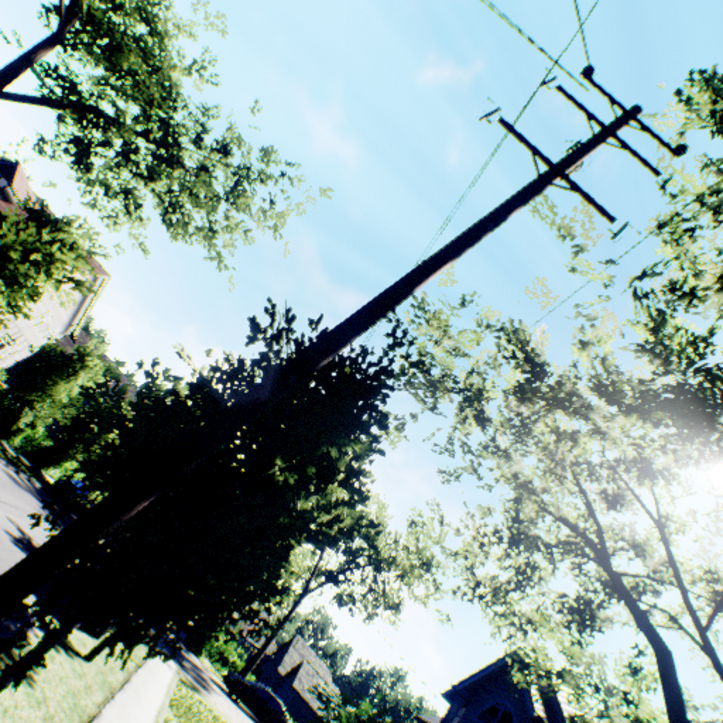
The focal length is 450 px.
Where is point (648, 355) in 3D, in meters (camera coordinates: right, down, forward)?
(4.71, -0.07, 7.64)

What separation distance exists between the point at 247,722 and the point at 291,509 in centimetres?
2443

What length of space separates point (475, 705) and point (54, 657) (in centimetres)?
1587

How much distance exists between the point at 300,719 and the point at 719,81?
47.7m

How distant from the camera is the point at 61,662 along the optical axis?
830 cm

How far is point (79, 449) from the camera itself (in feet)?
82.5

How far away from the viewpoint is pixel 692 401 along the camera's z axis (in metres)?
7.74

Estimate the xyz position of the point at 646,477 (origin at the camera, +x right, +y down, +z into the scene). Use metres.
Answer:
(5.25, 2.19, 8.46)

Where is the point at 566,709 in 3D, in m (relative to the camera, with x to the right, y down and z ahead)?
(7.01, 11.98, 15.01)

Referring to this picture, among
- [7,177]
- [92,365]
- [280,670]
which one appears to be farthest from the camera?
[280,670]

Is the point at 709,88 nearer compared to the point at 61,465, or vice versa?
the point at 709,88

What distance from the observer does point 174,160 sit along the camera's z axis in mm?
21441

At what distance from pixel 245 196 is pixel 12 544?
1828 cm

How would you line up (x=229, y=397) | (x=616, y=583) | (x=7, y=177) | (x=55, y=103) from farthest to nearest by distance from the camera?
(x=7, y=177) → (x=55, y=103) → (x=616, y=583) → (x=229, y=397)

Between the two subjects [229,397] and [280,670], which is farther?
[280,670]

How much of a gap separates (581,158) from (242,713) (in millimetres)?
28968

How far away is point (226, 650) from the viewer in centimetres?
3539

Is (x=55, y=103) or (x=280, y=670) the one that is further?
(x=280, y=670)

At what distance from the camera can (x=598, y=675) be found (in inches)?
356

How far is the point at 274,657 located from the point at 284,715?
31.9 m

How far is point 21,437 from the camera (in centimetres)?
2511

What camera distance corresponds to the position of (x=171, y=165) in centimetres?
2053

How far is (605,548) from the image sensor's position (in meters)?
10.2
